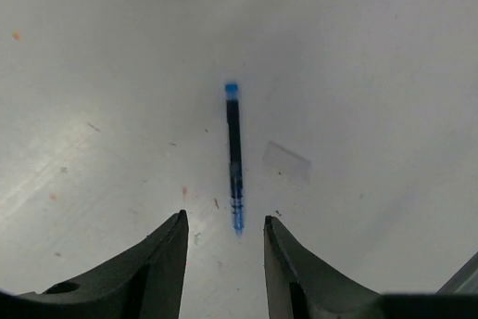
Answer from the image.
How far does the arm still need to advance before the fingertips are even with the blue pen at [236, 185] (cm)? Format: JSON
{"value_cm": 9.8}
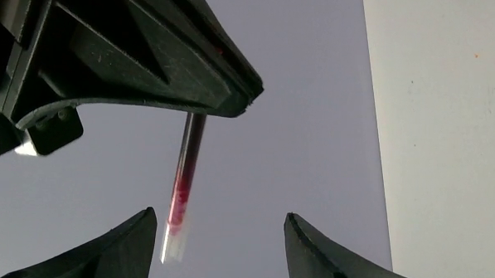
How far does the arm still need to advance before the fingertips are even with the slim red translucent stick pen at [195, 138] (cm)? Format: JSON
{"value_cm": 3.3}
